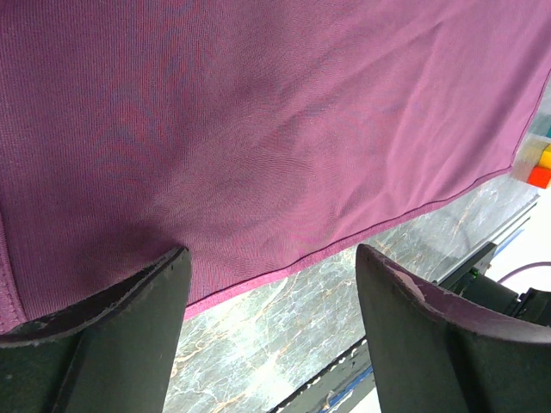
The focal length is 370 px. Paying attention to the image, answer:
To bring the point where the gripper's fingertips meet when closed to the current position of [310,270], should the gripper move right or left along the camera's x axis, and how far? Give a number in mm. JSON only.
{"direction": "right", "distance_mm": 23}

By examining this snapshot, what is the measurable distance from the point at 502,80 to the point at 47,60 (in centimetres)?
32.7

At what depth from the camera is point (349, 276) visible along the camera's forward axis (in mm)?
265

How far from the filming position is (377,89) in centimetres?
19.3

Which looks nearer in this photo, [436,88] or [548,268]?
[436,88]

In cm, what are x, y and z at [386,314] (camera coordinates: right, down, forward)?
(3.2, 3.1, 10.7)

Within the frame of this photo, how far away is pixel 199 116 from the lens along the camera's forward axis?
5.10 inches

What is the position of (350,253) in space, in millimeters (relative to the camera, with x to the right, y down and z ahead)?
(51, 32, 253)

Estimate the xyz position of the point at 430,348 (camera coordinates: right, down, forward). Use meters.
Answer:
(0.033, 0.030, 0.077)

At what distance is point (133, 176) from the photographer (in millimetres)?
122

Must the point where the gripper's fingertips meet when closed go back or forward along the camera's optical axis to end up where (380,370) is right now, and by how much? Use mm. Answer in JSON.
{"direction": "back", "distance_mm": 35}

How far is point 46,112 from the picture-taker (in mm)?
98

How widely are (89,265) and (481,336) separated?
0.116 m

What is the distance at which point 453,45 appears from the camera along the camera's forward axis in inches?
8.89

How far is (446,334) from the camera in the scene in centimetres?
7.0

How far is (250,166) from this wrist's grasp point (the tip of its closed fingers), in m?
0.037

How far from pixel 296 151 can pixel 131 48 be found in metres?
0.086

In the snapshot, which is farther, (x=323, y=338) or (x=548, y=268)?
(x=548, y=268)

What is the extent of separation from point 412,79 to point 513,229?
0.531 meters

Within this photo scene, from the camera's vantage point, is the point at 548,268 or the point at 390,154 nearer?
the point at 390,154

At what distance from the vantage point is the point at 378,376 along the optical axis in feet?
0.378

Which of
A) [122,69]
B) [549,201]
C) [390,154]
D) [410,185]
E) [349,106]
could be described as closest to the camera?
[122,69]

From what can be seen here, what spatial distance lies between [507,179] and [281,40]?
42.6cm

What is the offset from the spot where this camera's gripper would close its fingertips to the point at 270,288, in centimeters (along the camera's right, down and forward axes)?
(0.0, 2.6, 5.7)

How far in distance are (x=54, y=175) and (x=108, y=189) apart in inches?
0.64

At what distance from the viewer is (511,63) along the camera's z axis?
0.985ft

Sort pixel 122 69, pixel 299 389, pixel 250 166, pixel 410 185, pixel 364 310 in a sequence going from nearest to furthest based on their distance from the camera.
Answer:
pixel 122 69
pixel 364 310
pixel 250 166
pixel 410 185
pixel 299 389
